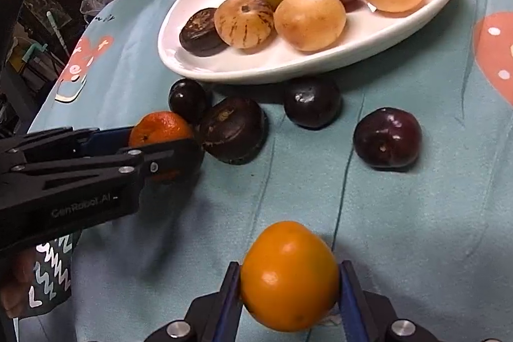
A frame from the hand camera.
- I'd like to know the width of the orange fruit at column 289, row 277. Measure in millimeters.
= 37
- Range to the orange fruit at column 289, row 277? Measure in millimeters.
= 101
